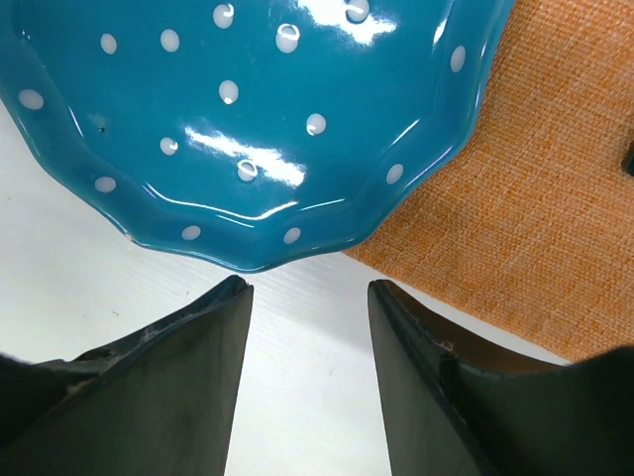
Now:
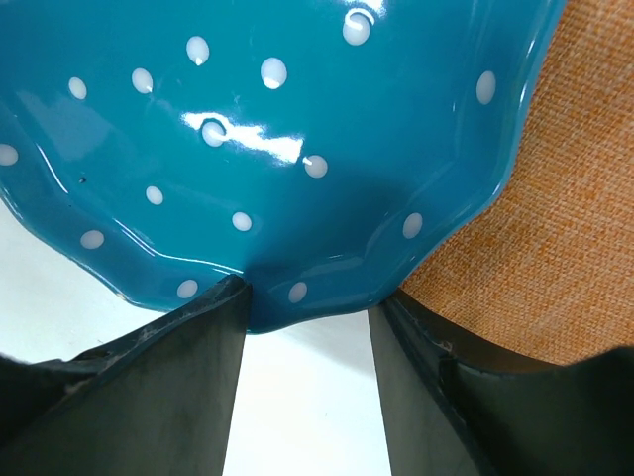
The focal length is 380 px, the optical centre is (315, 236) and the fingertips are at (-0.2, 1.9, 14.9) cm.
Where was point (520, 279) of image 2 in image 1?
[492, 220]
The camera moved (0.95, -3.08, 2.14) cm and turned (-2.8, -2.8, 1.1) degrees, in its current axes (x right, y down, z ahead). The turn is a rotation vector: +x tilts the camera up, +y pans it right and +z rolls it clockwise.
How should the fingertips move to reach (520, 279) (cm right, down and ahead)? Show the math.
In image 1: (492, 220)
Lens distortion: small
Without the rotation = (492, 220) rotated by (2.8, 2.8, -1.1) degrees = (515, 197)
Disparity in y = 197 - 279 = -82 px
Pixels from centre = 197 - 236 = -39 px
Depth = (focal length × move down - pixels from centre × move ahead) / disparity = (380 × (-3.08) - (-39) × 2.14) / (-82) = (-1170.4 - (-83.46)) / (-82) = -1086.94 / (-82) = 13.3 cm
Right of the camera = (x - centre x) × depth / focal length = (520 - 315) × 13.3 / 380 = 7.2 cm
Down from the camera = (y - centre y) × depth / focal length = (279 - 236) × 13.3 / 380 = 1.5 cm
Offset = (right, down, depth) - fingertips = (7.2, 1.5, 13.3) - (-0.2, 1.9, 14.9) = (7.4, -0.4, -1.6) cm
Is that point where the fingertips would close? no
